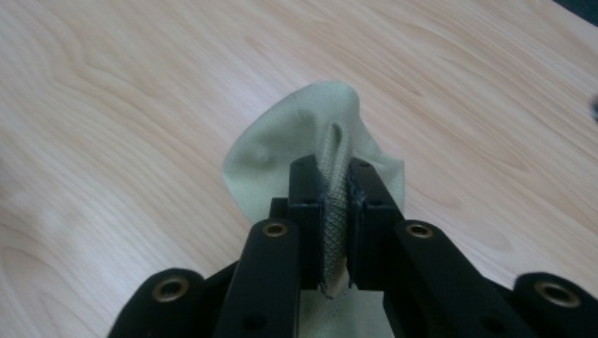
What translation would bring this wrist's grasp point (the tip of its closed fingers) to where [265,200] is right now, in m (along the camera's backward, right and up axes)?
(-0.073, -0.028, -0.010)

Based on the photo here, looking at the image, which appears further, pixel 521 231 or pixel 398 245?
pixel 521 231

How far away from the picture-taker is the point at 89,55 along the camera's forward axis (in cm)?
24.1

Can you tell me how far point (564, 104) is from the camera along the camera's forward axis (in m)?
0.263

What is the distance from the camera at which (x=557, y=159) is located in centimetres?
24.4

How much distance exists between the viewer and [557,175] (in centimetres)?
23.9

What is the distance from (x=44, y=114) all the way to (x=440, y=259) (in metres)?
0.272

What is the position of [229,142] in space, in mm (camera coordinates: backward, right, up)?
(-226, -50, 20)

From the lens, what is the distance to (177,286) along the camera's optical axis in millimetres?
62

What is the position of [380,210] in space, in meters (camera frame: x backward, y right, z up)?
(-0.076, 0.021, -0.010)

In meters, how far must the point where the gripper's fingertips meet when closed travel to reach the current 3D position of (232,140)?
0.131

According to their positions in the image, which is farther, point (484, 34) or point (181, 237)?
point (484, 34)

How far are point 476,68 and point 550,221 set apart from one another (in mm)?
140

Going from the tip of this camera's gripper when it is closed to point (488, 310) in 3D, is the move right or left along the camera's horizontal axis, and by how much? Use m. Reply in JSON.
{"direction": "right", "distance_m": 0.022}

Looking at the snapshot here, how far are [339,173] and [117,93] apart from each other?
21.0 centimetres

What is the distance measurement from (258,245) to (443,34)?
293mm

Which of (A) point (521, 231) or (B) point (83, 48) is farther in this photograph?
(B) point (83, 48)

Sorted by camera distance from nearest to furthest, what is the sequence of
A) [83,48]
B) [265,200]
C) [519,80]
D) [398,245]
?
[398,245] < [265,200] < [83,48] < [519,80]

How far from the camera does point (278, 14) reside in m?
0.272

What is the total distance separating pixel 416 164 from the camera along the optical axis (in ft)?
0.761

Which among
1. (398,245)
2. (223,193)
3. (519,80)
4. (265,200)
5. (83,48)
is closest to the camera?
(398,245)

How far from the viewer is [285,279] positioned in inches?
2.26

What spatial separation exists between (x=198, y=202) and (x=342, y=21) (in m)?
0.201

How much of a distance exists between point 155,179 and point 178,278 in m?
0.167

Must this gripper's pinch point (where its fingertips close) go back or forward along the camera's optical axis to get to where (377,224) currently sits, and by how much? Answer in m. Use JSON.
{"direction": "back", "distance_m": 0.035}

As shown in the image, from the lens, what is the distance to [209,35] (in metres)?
0.257

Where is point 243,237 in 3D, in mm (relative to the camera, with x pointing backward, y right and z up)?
(-203, -36, -45)
